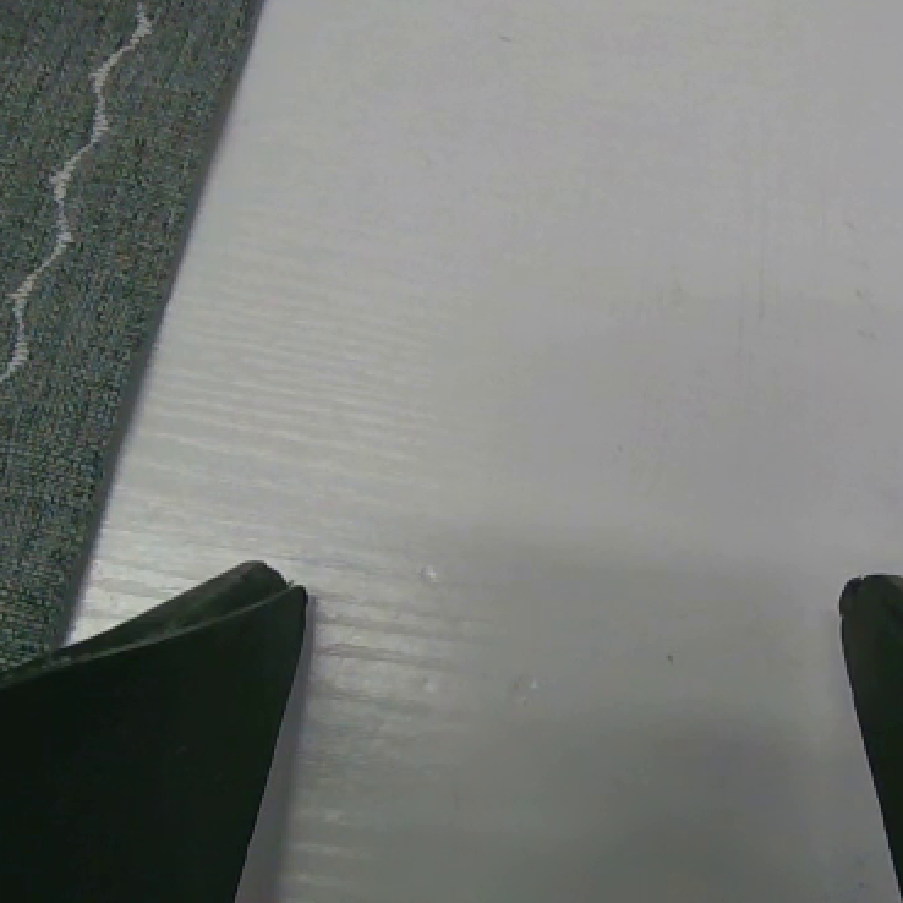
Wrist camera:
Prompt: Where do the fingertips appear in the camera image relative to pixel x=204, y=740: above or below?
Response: Above

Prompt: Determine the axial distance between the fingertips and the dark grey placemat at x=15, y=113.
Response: 76 millimetres

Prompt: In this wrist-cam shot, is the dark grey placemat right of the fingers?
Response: No

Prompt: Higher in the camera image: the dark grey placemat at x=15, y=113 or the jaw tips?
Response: The dark grey placemat at x=15, y=113

